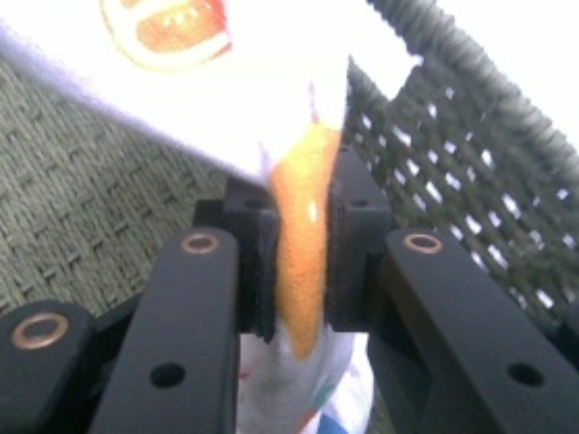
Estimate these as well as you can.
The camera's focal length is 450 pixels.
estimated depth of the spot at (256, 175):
3.7in
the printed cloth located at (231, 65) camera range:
3.6in
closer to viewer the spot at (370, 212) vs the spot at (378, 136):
the spot at (370, 212)
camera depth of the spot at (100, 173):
8.3in
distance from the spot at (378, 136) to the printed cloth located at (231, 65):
3.4in
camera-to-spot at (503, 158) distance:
4.7in
